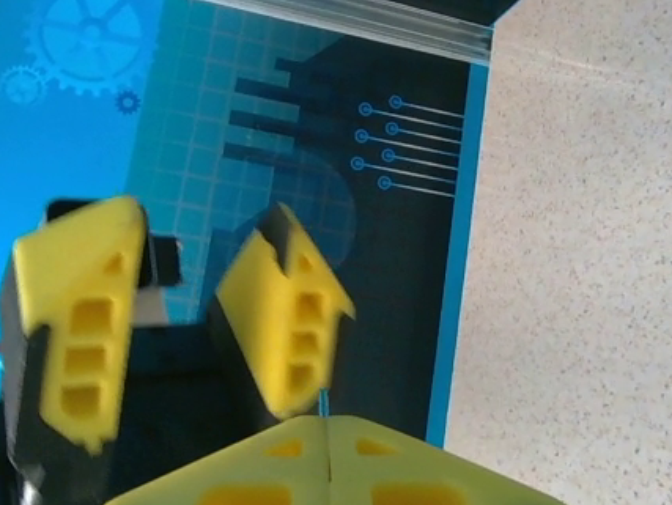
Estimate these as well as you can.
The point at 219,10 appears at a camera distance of 764mm.
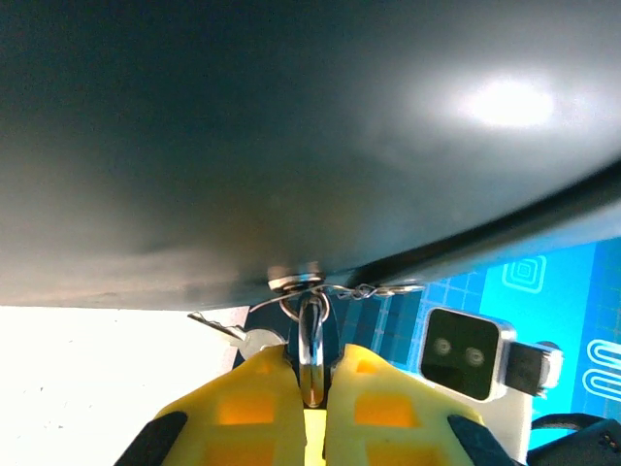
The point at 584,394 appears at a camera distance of 672mm.
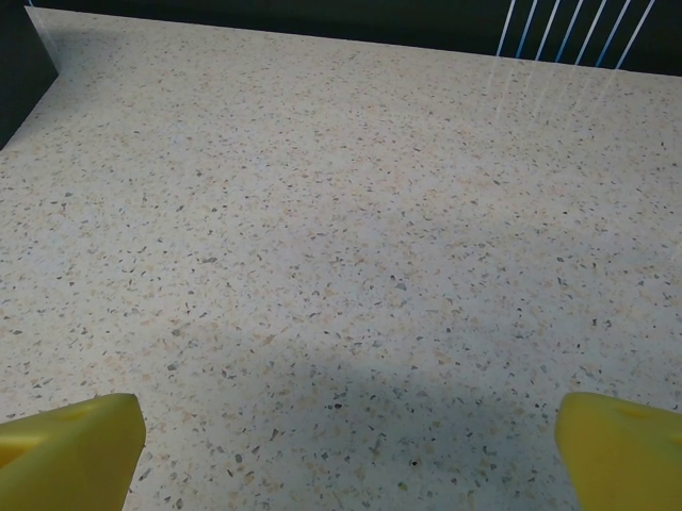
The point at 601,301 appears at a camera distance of 209mm.
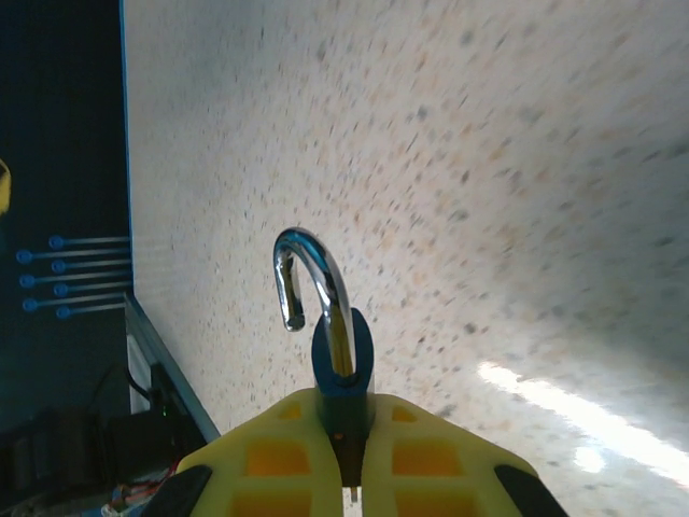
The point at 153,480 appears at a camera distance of 423mm.
